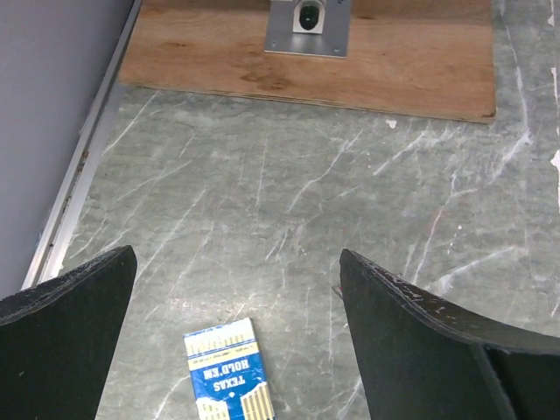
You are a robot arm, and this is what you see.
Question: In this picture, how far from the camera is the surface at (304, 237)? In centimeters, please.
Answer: 39.7

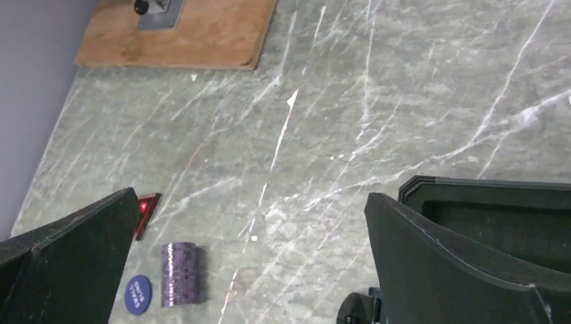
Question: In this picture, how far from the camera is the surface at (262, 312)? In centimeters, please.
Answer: 40.9

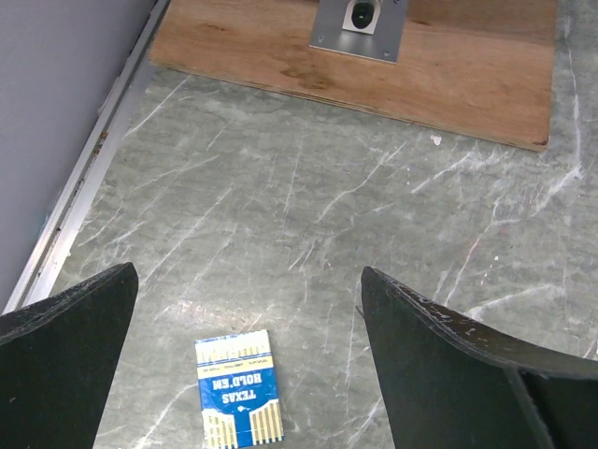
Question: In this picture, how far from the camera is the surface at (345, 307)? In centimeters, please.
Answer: 38.3

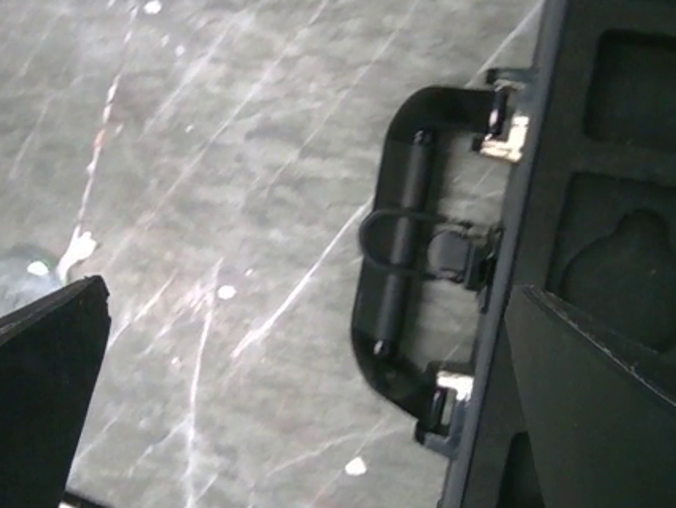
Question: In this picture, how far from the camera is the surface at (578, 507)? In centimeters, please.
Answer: 11.0

